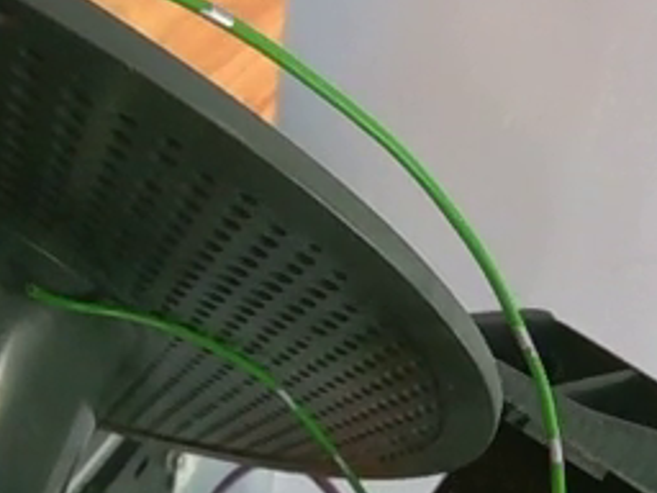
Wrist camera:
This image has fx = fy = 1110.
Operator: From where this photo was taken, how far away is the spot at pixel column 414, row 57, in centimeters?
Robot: roughly 72.8 centimeters
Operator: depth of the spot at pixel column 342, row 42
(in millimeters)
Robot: roughly 741 millimeters
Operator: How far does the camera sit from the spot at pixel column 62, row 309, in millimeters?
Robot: roughly 169 millimeters
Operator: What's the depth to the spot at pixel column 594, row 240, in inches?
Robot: roughly 29.0 inches
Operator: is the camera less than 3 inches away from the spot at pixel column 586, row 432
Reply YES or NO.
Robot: NO
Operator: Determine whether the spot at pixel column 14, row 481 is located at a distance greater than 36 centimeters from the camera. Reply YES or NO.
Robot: NO
